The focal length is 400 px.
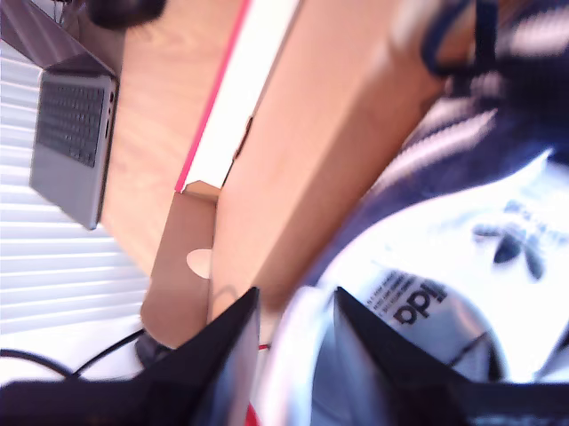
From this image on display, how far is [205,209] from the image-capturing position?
0.400 meters

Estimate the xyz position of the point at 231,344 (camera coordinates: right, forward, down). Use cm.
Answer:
(-1.3, 9.3, 3.0)

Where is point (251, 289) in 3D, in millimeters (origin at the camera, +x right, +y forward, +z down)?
(-12, 127, 24)

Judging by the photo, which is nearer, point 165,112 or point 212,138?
point 212,138

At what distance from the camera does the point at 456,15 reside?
16.5 cm

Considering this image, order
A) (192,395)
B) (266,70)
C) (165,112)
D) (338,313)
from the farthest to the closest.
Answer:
(165,112)
(266,70)
(338,313)
(192,395)

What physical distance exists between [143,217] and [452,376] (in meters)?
0.470

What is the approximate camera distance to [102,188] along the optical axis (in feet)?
1.852

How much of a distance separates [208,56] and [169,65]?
3.00 inches

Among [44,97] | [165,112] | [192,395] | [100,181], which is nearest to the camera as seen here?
[192,395]

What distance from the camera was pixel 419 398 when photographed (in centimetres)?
6.6

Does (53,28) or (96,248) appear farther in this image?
(96,248)

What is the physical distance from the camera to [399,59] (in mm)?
167

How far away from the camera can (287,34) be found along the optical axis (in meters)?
0.331

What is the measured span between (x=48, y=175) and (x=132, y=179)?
0.241 m

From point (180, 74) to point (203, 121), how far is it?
10.6cm

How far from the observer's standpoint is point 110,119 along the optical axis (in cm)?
54.7

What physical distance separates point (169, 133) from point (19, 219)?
1.530 feet

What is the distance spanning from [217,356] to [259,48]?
0.303 m

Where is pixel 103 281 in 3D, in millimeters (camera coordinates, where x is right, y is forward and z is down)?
(-404, 882, 150)

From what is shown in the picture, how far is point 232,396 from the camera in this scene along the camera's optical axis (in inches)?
3.75

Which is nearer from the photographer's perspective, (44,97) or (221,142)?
(221,142)

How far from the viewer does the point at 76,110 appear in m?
0.598
